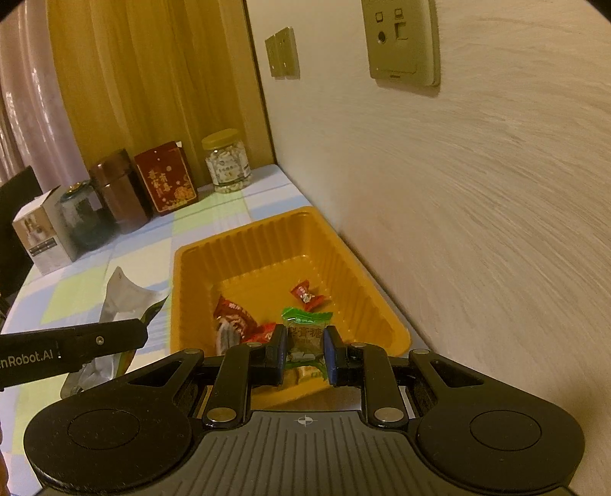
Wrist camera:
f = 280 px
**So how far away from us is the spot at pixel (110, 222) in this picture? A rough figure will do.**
61 cm

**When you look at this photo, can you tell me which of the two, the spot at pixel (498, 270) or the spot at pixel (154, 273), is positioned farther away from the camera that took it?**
the spot at pixel (154, 273)

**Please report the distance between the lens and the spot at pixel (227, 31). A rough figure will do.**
50 cm

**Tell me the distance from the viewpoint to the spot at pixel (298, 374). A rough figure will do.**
27 cm

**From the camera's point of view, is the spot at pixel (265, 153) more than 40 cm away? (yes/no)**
yes

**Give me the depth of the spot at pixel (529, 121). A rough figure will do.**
10 cm

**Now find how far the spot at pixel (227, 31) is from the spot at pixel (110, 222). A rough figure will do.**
56 cm

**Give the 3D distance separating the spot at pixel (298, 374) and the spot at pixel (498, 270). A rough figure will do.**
20 cm

